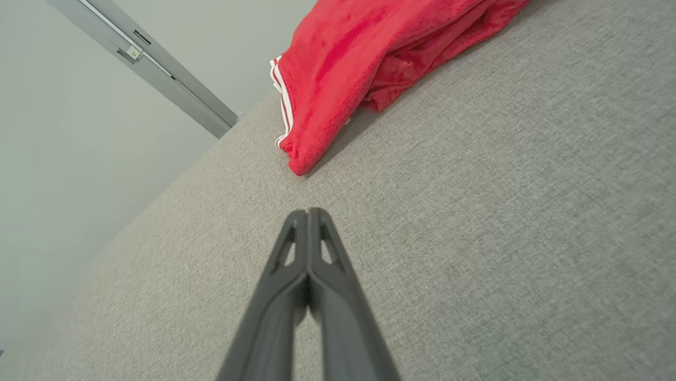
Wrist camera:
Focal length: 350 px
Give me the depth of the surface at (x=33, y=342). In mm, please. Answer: Estimated at 440 mm.
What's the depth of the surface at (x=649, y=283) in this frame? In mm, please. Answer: 126 mm from the camera.
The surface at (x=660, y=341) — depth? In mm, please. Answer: It's about 119 mm away.
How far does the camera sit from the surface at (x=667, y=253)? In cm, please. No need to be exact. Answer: The camera is 13 cm from the surface at (x=667, y=253).
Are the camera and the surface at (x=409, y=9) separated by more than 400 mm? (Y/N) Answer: N
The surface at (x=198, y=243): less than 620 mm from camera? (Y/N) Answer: Y
